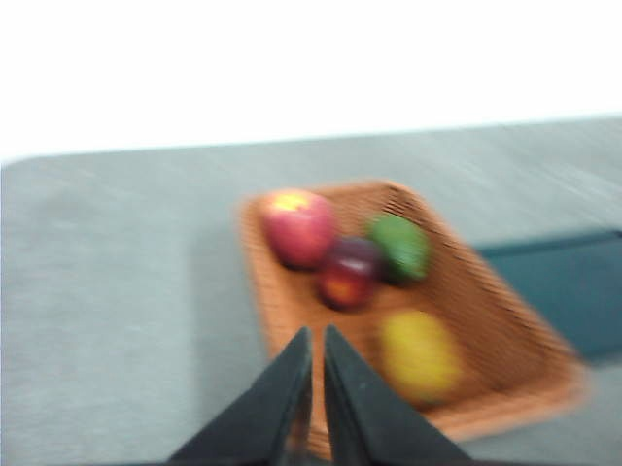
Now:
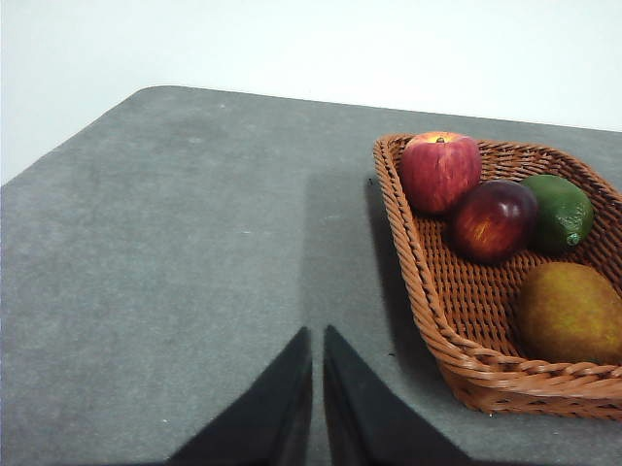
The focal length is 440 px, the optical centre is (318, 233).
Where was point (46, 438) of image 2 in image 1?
out of view
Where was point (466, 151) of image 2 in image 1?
[322, 215]
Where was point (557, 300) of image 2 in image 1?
[401, 353]
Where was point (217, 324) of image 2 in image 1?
[121, 443]
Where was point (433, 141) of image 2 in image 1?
[293, 207]
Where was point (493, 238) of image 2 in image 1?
[352, 293]
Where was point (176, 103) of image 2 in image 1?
[35, 179]
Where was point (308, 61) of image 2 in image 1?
[168, 112]
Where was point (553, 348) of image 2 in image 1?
[404, 393]
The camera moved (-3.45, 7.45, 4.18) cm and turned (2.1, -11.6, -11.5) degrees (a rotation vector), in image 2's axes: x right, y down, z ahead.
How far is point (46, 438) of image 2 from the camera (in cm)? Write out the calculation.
In image 1: out of view, so can't triangulate
Depth ≈ 20.9 cm
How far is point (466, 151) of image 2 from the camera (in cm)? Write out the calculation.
In image 1: (322, 215)
Lens distortion: small
Corrected for the turn = (322, 215) rotated by (-2.1, 11.6, 11.5) degrees = (414, 241)
Disparity in y = 241 - 151 = 90 px
Pixels from centre = 241 - 233 = 8 px
Depth = (focal length · move down - pixels from centre · move ahead) / disparity = (440 · 7.45 - 8 · 4.18) / 90 = (3278 - 33.44) / 90 = 3244.56 / 90 = 36.1 cm
